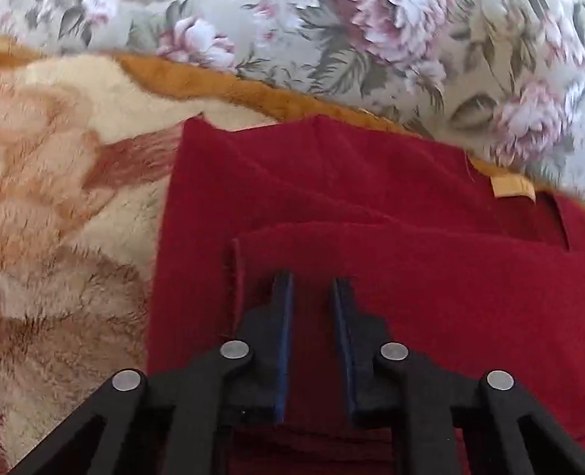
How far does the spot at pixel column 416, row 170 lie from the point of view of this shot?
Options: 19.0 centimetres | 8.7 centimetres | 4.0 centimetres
19.0 centimetres
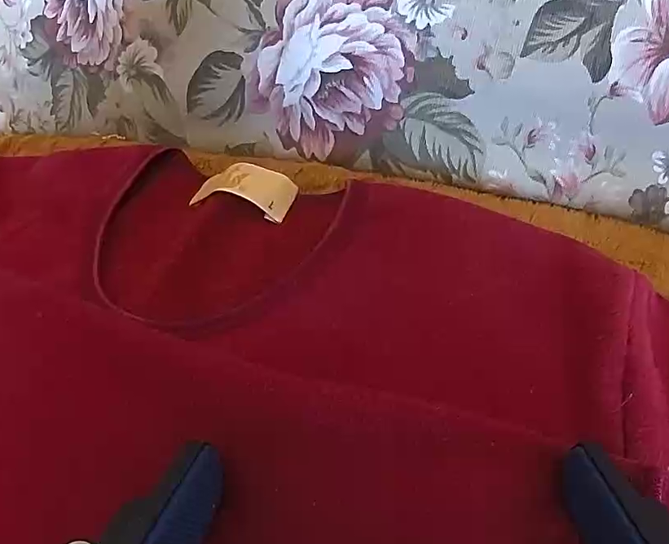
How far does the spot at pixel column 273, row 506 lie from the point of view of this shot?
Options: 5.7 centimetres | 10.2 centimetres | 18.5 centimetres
10.2 centimetres
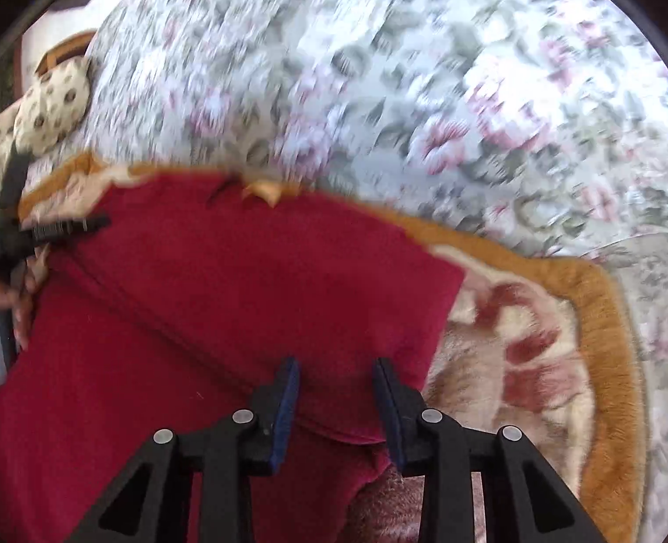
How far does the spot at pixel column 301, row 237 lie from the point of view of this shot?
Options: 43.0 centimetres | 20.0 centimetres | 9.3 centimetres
20.0 centimetres
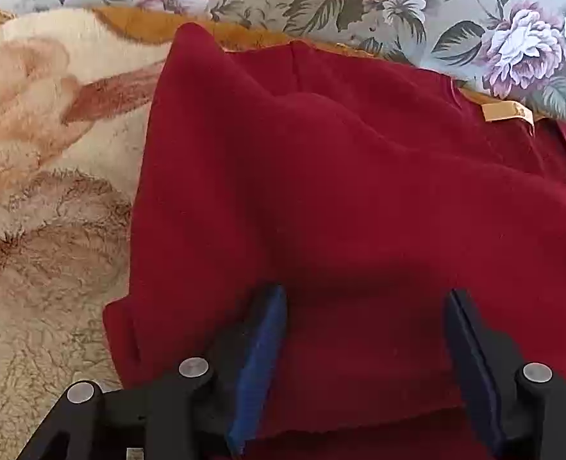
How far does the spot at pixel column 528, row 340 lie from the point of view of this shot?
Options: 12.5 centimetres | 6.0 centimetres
12.5 centimetres
